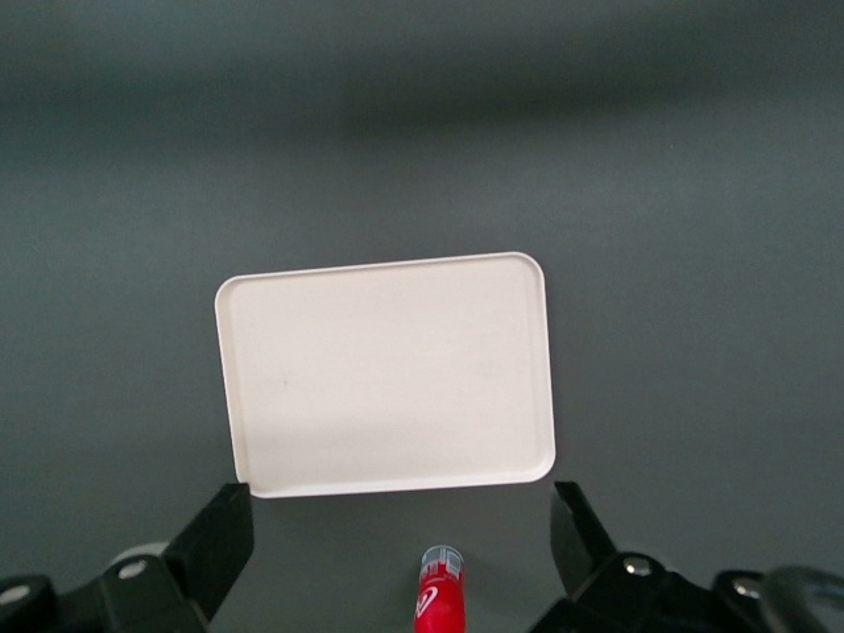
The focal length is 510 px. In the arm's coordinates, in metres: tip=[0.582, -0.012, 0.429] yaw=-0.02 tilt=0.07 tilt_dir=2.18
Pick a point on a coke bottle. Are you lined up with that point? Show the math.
Coke bottle: pixel (439, 600)
Spot straight below the gripper: (438, 335)
Offset right in the picture: about 0.000 m
Offset up in the picture: about -0.263 m
Picture right, in the arm's axes = (cos(yaw), sin(yaw)) = (cos(-0.02), sin(-0.02)) = (1.000, -0.020)
Picture up, in the arm's axes = (-sin(yaw), cos(yaw)) = (0.020, 1.000)
Move = offset right * picture right + offset up * picture up = 0.000 * (1.000, -0.020) + (-0.263) * (0.020, 1.000) = (-0.005, -0.263) m
Goal = tip + move = (0.582, -0.012) + (-0.005, -0.263) = (0.577, -0.275) m
Distance to move = sqrt((-0.005)^2 + (-0.263)^2) = 0.263 m
Lined up (within 0.02 m)? 0.263 >= 0.02, so no
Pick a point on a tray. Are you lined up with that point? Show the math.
Tray: pixel (384, 375)
Spot straight below the gripper: (438, 335)
Offset right in the picture: about -0.064 m
Offset up in the picture: about -0.046 m
Picture right, in the arm's axes = (cos(yaw), sin(yaw)) = (cos(-0.02), sin(-0.02)) = (1.000, -0.020)
Picture up, in the arm's axes = (-sin(yaw), cos(yaw)) = (0.020, 1.000)
Move = offset right * picture right + offset up * picture up = -0.064 * (1.000, -0.020) + (-0.046) * (0.020, 1.000) = (-0.065, -0.045) m
Goal = tip + move = (0.582, -0.012) + (-0.065, -0.045) = (0.517, -0.057) m
Distance to move = sqrt((-0.065)^2 + (-0.045)^2) = 0.079 m
Lined up (within 0.02 m)? 0.079 >= 0.02, so no
